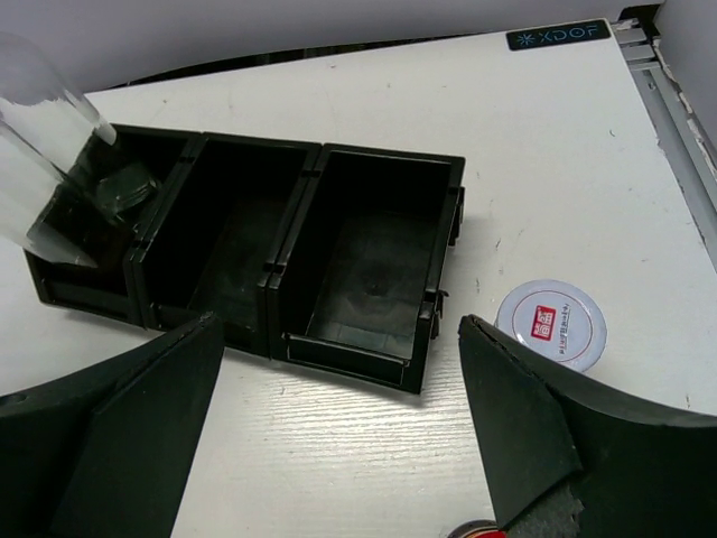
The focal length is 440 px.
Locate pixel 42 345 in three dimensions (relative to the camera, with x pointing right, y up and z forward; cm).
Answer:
(-30.8, -6.8, 42.2)

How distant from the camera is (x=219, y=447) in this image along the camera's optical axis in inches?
13.74

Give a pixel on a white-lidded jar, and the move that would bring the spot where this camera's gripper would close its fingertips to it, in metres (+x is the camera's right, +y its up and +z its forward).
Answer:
(551, 324), offset (0.118, -0.012, 0.104)

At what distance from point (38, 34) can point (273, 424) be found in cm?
58.4

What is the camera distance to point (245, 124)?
1.687ft

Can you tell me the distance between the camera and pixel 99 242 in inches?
15.30

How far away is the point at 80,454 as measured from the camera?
0.075 meters

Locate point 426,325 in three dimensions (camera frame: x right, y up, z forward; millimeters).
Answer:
(45, -33, 291)

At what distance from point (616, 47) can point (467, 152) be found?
21.8 centimetres

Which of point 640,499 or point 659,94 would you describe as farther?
point 659,94

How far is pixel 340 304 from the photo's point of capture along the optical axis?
0.388 metres

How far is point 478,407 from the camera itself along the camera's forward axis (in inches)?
5.00

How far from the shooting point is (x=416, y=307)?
0.375m

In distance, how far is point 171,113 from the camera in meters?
0.544

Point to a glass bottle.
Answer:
(48,154)

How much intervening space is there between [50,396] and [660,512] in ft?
0.318

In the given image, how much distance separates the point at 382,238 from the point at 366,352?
0.424 ft

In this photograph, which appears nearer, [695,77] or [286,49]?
[695,77]

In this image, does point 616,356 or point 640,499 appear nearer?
point 640,499

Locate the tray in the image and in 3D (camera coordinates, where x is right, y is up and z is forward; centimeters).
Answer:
(371,359), at (0.9, -6.1, 32.0)
